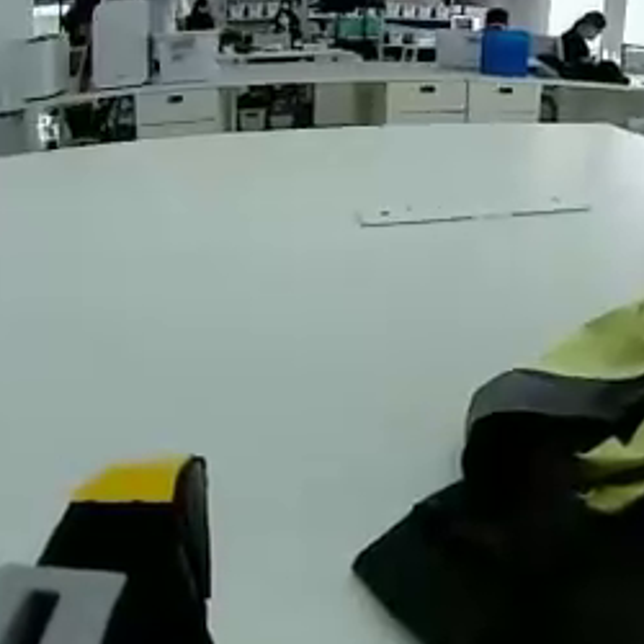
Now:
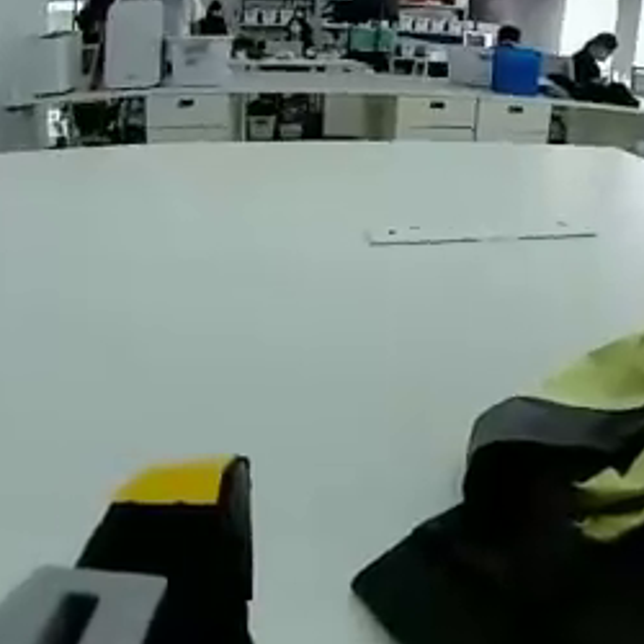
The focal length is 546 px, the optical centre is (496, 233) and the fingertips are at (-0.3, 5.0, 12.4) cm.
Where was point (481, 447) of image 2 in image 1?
[480, 420]
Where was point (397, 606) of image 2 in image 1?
[398, 585]
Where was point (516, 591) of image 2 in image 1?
[519, 566]
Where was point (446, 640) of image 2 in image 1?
[447, 618]
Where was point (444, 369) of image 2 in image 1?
[439, 346]
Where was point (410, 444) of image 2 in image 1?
[404, 426]
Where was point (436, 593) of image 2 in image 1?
[435, 571]
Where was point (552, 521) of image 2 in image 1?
[555, 493]
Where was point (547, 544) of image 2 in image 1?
[548, 516]
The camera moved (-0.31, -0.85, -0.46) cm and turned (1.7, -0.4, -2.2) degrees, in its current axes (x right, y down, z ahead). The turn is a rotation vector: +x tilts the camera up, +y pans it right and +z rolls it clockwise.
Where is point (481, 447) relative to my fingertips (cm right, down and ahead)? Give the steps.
Match in image 1: (480, 420)
Lens distortion: too large to triangulate
Depth ~ 23.1 cm
Right of the camera ~ -0.7 cm
Down from the camera ~ 9.6 cm
Offset = (right, down, depth) - fingertips = (-0.7, 9.6, 23.1) - (-0.3, 5.0, 12.4) = (-0.4, 4.6, 10.7) cm
Is that point where the fingertips would close? no
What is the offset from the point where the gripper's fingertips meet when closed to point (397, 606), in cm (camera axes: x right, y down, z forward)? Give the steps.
Match in image 1: (398, 585)
Lens distortion: too large to triangulate
Depth ~ 18.3 cm
Right of the camera ~ -4.0 cm
Down from the camera ~ 15.4 cm
Offset = (right, down, depth) - fingertips = (-4.0, 15.4, 18.3) - (-0.3, 5.0, 12.4) = (-3.7, 10.4, 5.9) cm
Is that point where the fingertips would close? no
